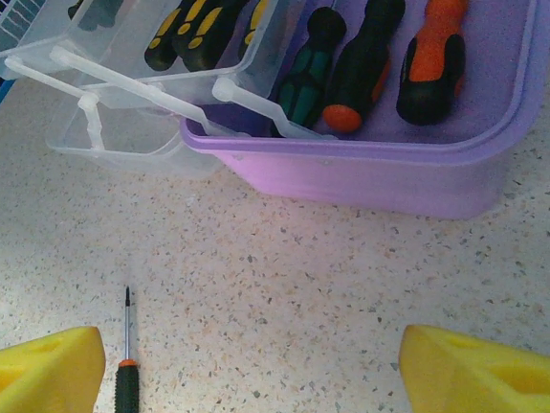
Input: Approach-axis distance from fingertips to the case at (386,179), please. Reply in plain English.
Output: The case at (386,179): 7.6 cm.
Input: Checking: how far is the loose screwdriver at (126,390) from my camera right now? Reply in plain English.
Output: Roughly 21.9 cm.
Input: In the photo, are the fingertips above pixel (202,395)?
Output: Yes.
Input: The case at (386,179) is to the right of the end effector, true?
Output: yes
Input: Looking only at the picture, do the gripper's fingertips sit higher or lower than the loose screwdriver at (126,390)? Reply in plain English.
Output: In the picture, the gripper's fingertips appear higher than the loose screwdriver at (126,390).
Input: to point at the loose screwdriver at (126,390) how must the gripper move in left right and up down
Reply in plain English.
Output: 7.2 cm to the left and 12.2 cm down, roughly.
